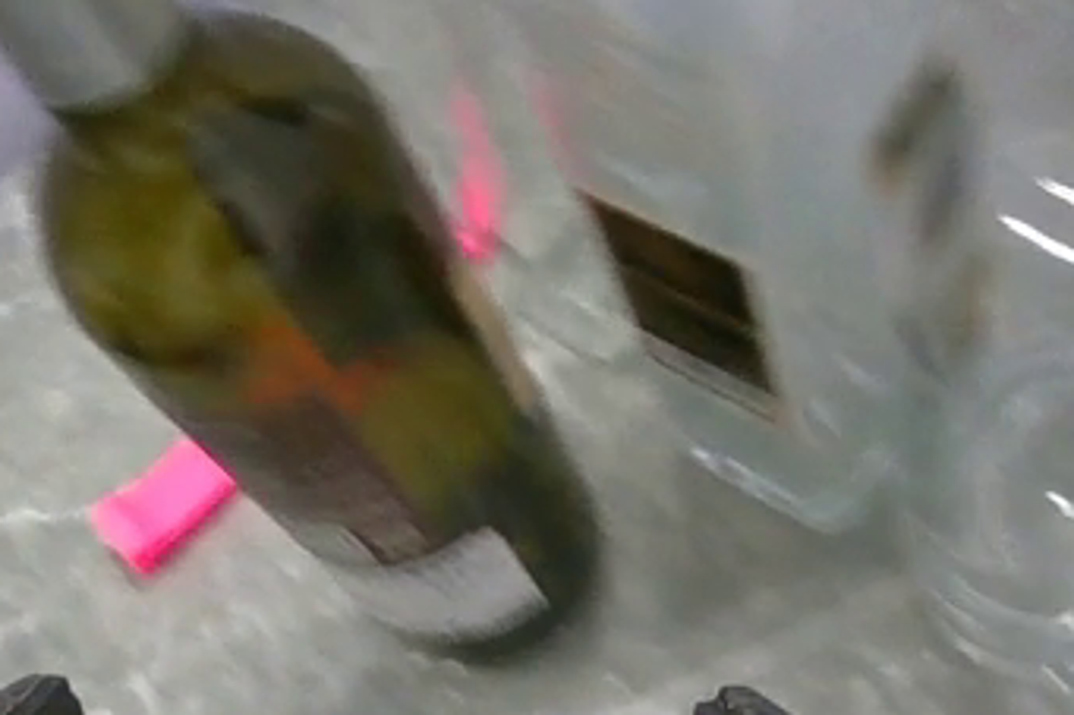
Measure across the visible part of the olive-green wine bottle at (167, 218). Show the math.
Real span ≈ 7.0 cm
Opposite edges: (51, 283), (379, 101)
Apparent span = √((379 - 51)² + (283 - 101)²) = 375 px
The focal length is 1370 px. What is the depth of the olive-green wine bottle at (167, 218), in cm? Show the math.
Distance from the camera = focal length · real span / apparent span = 1370 · 7.0 / 375 = 25.6 cm
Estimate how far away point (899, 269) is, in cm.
27.9
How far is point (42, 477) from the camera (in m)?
0.496
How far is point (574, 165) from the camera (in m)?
0.286
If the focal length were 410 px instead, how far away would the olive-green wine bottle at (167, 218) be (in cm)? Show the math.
Distance from the camera = focal length · real span / apparent span = 410 · 7.0 / 375 = 7.7 cm
